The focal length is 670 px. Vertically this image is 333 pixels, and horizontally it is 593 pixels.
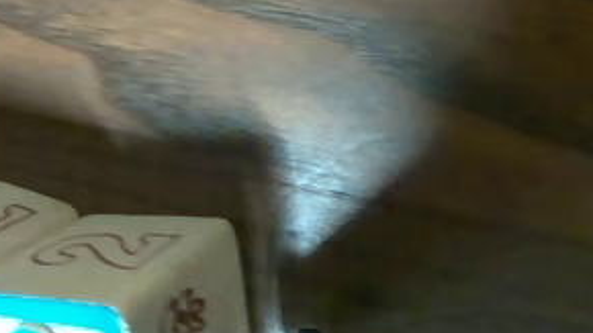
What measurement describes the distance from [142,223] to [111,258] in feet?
0.042

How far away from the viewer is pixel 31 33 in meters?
0.107

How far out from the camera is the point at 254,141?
9.8 cm

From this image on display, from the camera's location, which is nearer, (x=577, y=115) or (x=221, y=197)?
(x=577, y=115)

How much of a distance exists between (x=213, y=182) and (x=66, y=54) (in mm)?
32

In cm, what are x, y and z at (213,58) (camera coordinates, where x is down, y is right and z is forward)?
(-1.6, -1.2, 9.7)

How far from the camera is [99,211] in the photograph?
11.2cm

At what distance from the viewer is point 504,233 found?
3.51 inches

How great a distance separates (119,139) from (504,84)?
0.195 ft

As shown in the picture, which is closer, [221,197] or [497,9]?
[497,9]

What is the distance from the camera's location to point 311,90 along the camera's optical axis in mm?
93

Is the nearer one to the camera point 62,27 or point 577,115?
point 577,115

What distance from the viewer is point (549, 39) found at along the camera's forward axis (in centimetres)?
8.1

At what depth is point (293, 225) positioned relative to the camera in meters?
0.100

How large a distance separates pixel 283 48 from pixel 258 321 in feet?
0.144

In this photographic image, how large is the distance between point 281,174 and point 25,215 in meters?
0.043

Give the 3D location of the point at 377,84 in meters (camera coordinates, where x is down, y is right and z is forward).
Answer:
(-0.011, 0.011, 0.089)

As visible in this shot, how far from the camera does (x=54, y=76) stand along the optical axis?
0.108m

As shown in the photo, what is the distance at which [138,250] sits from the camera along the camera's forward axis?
9.2 centimetres

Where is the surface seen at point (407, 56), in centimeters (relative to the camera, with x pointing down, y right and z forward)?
(-1.4, 1.4, 8.7)

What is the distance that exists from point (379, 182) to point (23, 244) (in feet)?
0.174
